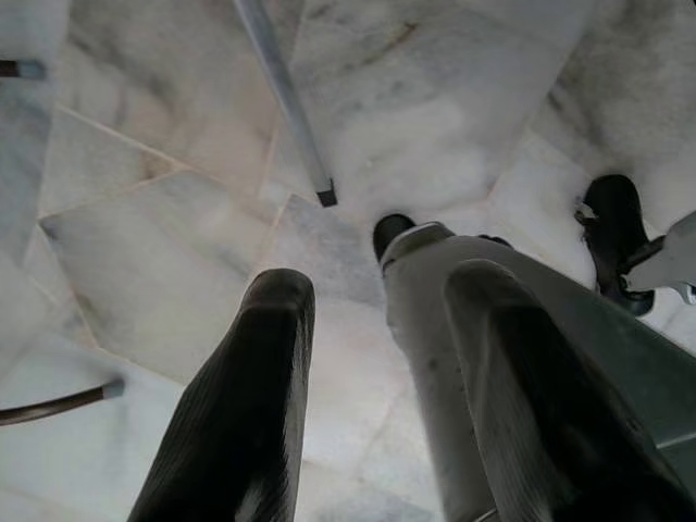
> Compute the norm of the vector from the surface at [392, 85] to the surface at [268, 119].
(A) 0.08 meters (B) 0.17 meters
(B) 0.17 meters
> Is the separation between the surface at [132, 156] and the camera under 0.48 meters?
(A) No (B) Yes
(A) No
> Range to the surface at [117, 349]?
(A) 0.36 meters (B) 0.68 meters (C) 1.26 meters
(B) 0.68 meters
> For this image, determine the depth of the surface at [32, 90].
(A) 1.20 meters (B) 0.61 meters
(B) 0.61 meters
